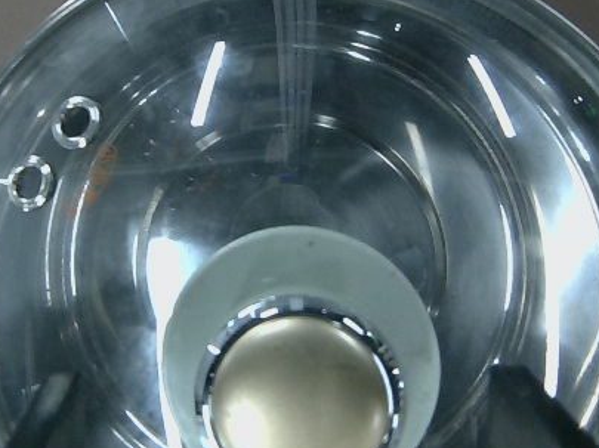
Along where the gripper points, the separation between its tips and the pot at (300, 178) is 13.0 centimeters.
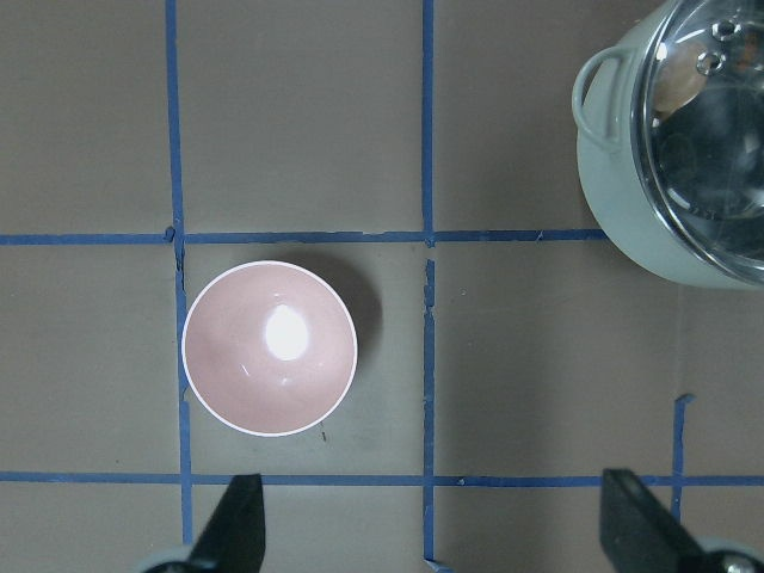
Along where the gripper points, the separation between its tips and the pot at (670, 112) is 32.1 centimeters.
